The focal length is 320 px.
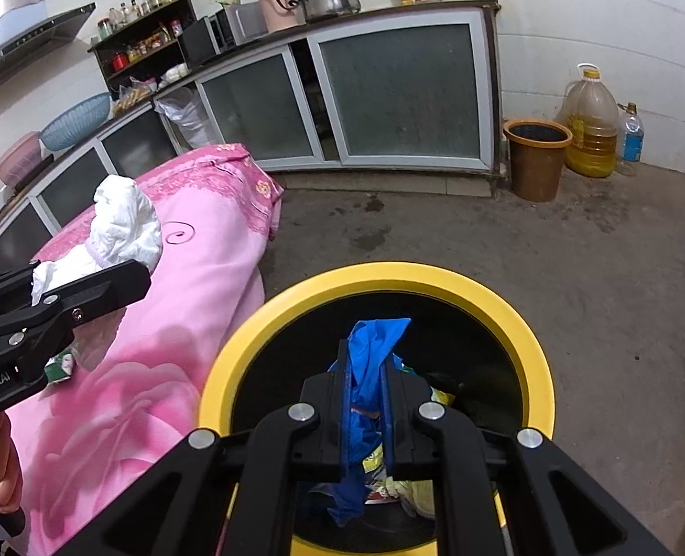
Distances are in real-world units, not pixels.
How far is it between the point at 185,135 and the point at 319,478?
196.7 cm

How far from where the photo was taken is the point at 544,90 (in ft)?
3.607

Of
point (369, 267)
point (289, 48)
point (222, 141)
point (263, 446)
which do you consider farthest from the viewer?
point (222, 141)

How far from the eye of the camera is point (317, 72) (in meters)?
1.006

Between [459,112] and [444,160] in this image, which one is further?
[444,160]

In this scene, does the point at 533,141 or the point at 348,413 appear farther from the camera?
the point at 533,141

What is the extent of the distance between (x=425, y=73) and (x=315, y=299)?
3.037 ft

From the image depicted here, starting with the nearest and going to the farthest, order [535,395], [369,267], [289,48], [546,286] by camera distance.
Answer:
[535,395], [369,267], [546,286], [289,48]

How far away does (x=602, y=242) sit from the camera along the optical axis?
31.97 inches

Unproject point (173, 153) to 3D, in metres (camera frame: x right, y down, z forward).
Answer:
(-1.078, -0.769, 1.715)

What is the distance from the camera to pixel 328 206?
1.359m

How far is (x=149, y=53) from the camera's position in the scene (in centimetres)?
152.7

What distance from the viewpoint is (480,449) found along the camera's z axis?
0.063 m

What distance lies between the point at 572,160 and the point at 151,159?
88.50 inches

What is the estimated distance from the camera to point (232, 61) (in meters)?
1.115

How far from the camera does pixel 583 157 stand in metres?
1.030

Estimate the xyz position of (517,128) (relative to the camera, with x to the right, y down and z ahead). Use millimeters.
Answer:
(678, -583, 1024)

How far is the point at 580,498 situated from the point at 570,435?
2.254 feet

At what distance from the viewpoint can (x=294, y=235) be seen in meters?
1.267

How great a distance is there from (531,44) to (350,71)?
34.56 inches

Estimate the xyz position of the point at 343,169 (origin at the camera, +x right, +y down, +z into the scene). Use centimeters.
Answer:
(-0.1, -46.3, 132.9)

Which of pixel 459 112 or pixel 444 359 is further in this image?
pixel 459 112

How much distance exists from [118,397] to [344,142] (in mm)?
1206
